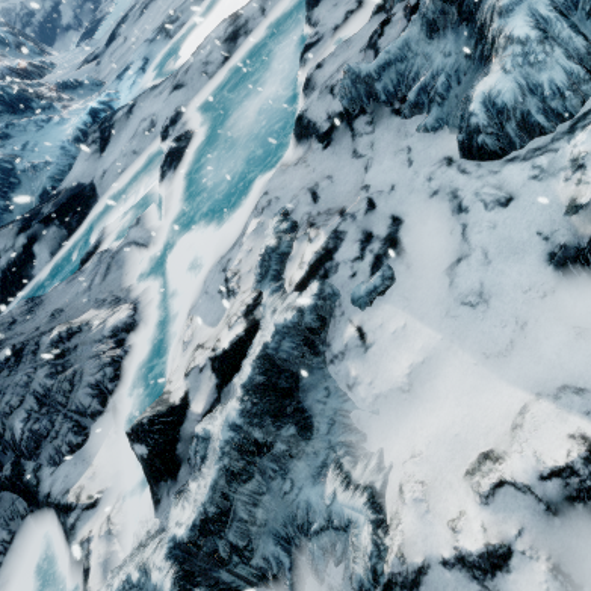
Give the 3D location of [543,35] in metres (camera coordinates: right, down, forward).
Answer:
(2.20, -2.30, 3.87)

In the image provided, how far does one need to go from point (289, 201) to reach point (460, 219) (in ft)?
9.13

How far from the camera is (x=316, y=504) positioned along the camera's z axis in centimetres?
400

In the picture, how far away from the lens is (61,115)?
20824mm

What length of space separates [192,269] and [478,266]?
5.31 metres

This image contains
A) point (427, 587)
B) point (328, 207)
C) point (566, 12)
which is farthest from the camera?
point (328, 207)

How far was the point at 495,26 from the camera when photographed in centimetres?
423

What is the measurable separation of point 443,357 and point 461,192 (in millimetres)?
1624

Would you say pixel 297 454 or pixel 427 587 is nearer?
pixel 427 587

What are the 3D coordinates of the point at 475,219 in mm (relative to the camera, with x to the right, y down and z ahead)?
(1630, -682, 4121)

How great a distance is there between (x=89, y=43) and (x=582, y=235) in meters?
37.8

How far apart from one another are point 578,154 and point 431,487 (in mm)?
2748

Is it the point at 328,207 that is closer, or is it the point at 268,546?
the point at 268,546

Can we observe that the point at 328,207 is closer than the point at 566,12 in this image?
No

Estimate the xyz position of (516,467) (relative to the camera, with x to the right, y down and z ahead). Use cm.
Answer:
(142, 110, 299)

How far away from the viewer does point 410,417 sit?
3.87 m

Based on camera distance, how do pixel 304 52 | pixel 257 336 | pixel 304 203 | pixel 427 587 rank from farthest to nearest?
pixel 304 52 > pixel 304 203 > pixel 257 336 > pixel 427 587

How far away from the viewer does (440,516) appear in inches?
128

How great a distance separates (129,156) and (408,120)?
33.6 ft

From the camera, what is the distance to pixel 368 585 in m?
3.41

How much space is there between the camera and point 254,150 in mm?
9231

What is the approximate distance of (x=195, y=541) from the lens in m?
4.49

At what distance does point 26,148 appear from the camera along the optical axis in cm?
1954
